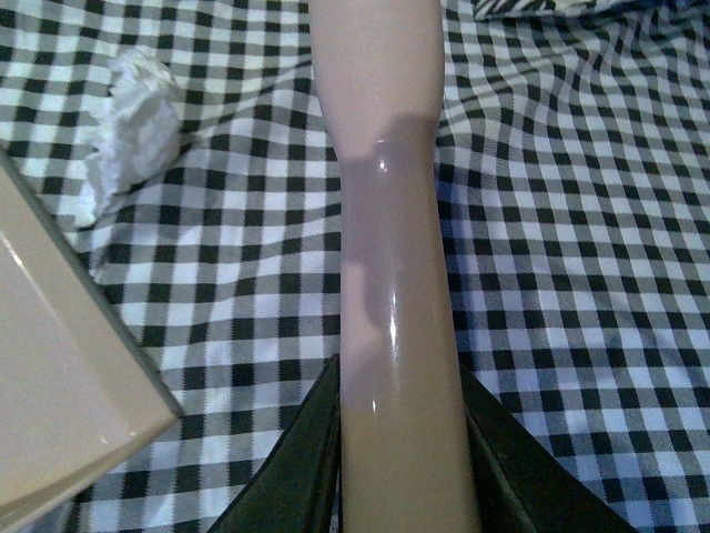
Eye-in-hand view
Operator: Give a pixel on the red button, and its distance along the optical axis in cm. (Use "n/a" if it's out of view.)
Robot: n/a
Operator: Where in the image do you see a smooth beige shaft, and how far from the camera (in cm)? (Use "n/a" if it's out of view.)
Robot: (383, 222), 9.3 centimeters
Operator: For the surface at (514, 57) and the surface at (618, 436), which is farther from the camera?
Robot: the surface at (514, 57)
